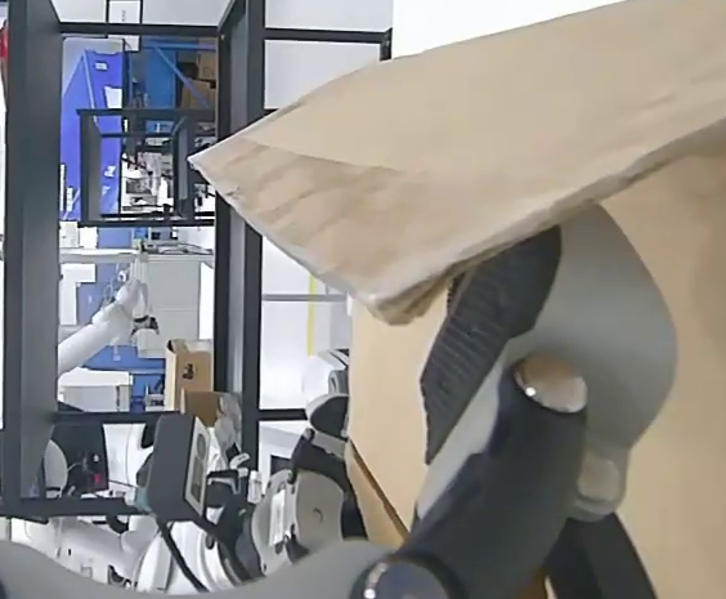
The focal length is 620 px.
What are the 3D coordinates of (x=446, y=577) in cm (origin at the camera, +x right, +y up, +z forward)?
(0.7, -2.6, 6.9)

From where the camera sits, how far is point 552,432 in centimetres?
8.1

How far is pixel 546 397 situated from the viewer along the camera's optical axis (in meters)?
0.08

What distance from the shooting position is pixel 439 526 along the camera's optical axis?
75mm

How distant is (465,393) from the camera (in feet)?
0.31

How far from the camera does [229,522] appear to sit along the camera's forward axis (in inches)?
18.66

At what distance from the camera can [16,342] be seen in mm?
768

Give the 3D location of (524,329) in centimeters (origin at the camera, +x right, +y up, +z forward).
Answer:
(2.0, -0.4, 8.8)

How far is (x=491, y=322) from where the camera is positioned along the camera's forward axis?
3.77 inches

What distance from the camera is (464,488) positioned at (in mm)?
77

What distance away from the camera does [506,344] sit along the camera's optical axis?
89 millimetres
